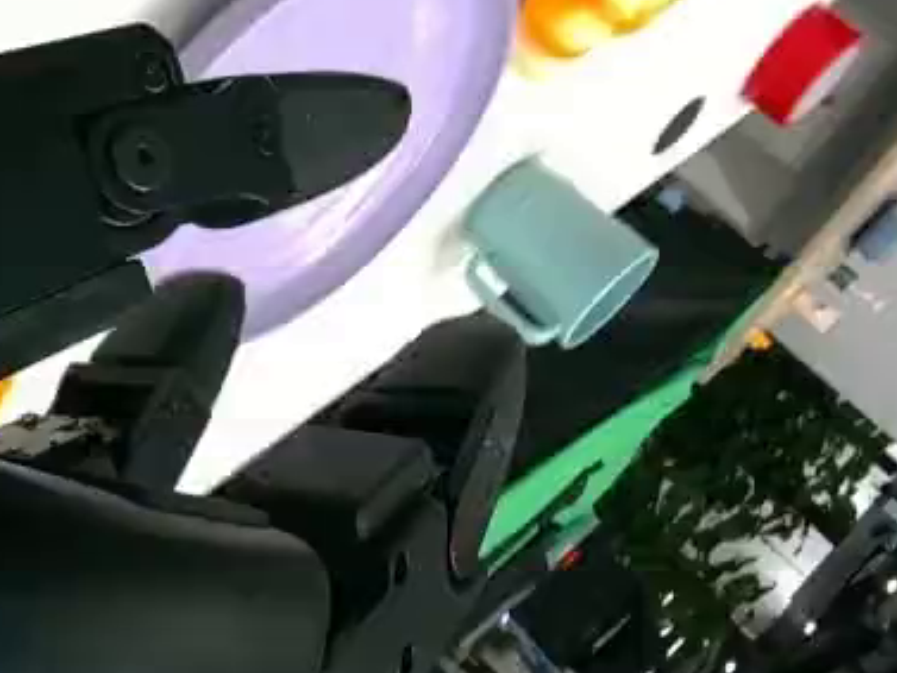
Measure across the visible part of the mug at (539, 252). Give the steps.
True size: about 11.3 cm
Endpoints: (474, 201), (613, 312)
Size in pixels = sqrt((613 - 474)^2 + (312 - 201)^2) = 178 px
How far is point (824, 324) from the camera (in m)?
2.27
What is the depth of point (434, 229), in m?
0.55
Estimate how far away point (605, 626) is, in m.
3.38
